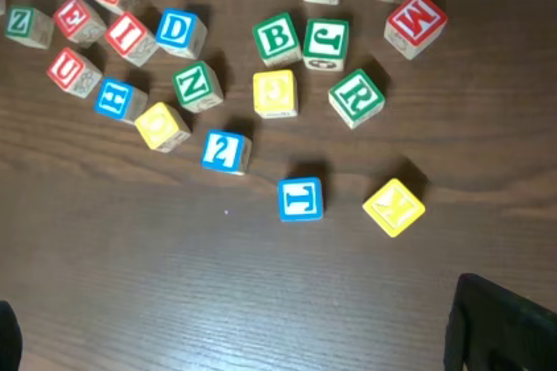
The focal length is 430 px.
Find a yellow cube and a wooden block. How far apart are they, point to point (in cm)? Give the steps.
Yellow cube: at (392, 206), depth ≈ 29.4 cm
Wooden block: at (416, 23), depth ≈ 30.0 cm
Difference in the image plane ≈ 13.0 cm
Depth difference = 30.0 - 29.4 = 0.6 cm
Total distance = √(difference in the image plane² + depth difference²) = √(13.0² + 0.6²) = 13.0 cm
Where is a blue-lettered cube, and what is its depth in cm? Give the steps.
Pixel: (226, 153)
Edge pixels: (203, 147), (248, 156)
Size in the image = √((248 - 203)² + (156 - 147)²) = 46 px
True size ≈ 3.6 cm
Distance from the camera = focal length × true size / size in the image = 430 × 3.6 / 46 = 33.7 cm
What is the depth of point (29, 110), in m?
0.43
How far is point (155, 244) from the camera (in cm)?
37.6
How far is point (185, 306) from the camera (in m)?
0.36
